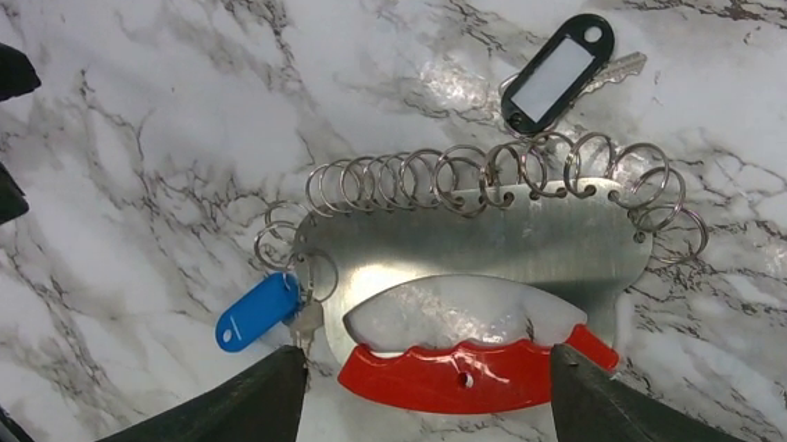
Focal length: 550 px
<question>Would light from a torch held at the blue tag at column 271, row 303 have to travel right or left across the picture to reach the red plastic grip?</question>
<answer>Right.</answer>
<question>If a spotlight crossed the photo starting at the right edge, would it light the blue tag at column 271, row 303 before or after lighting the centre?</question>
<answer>After.</answer>
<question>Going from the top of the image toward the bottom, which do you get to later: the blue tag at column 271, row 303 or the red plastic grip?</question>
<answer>The red plastic grip.</answer>
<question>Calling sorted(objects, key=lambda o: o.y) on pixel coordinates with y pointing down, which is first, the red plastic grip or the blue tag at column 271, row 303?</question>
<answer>The blue tag.</answer>
